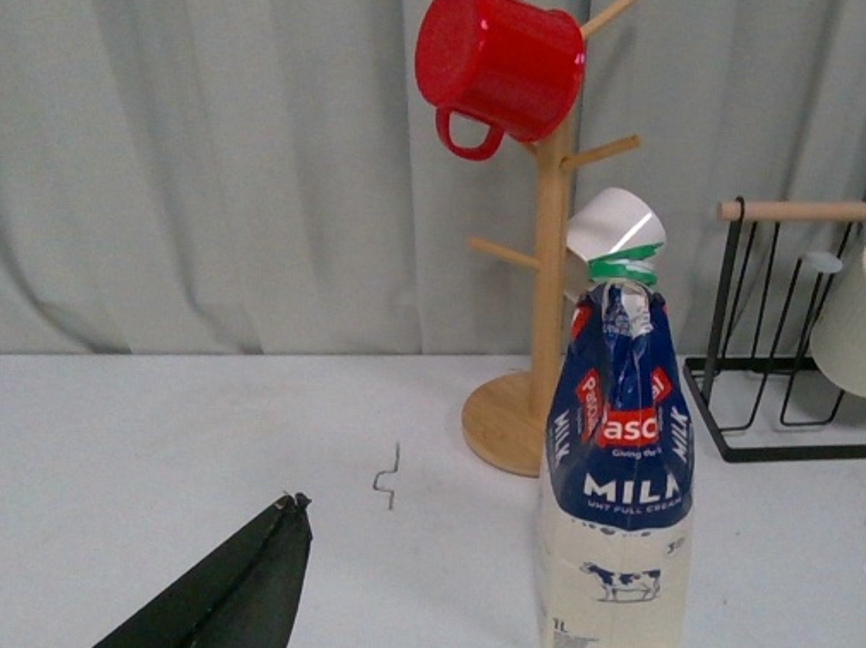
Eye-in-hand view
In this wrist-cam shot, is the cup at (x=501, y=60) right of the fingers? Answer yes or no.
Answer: no
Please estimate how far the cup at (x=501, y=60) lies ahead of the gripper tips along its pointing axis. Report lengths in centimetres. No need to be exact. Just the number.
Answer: 30
